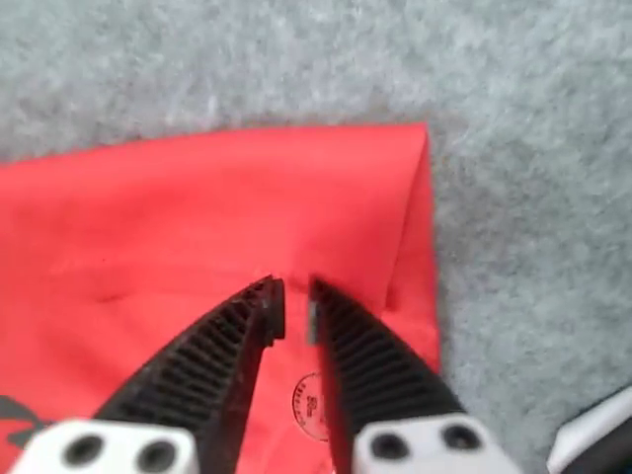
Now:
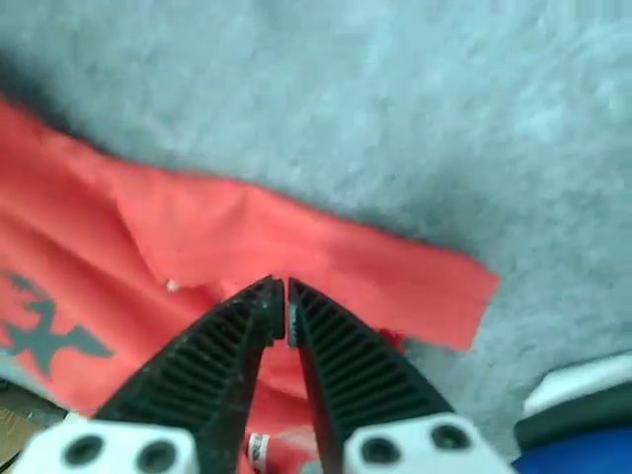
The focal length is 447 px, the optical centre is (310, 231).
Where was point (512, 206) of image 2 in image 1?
[454, 286]
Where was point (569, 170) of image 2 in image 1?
[487, 245]
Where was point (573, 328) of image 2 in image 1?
[563, 377]
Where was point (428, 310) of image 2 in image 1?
hidden
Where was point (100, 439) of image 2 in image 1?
on the gripper
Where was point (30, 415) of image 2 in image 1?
out of view
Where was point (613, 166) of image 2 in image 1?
[523, 233]
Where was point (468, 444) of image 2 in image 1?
on the gripper
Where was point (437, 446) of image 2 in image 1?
on the gripper
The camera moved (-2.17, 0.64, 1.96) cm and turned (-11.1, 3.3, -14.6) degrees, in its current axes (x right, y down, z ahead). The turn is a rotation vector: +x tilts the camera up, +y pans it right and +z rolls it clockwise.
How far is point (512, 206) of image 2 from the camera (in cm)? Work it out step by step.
Match in image 1: (454, 286)
Lens distortion: small
Without the rotation = (454, 286) rotated by (11.1, -3.3, 14.6) degrees = (418, 230)
Parallax in x = 418 - 512 = -94 px
Pixels from centre = 418 - 310 = 108 px
Depth = (focal length * move right - pixels from centre * move ahead) / parallax = (447 * (-2.17) - 108 * 1.96) / (-94) = (-969.99 - 211.68) / (-94) = -1181.67 / (-94) = 12.6 cm
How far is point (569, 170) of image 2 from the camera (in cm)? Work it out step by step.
Match in image 1: (487, 245)
Lens distortion: small
Without the rotation = (487, 245) rotated by (11.1, -3.3, 14.6) degrees = (460, 200)
Parallax in x = 460 - 569 = -109 px
Pixels from centre = 460 - 310 = 150 px
Depth = (focal length * move right - pixels from centre * move ahead) / parallax = (447 * (-2.17) - 150 * 1.96) / (-109) = (-969.99 - 294) / (-109) = -1263.99 / (-109) = 11.6 cm
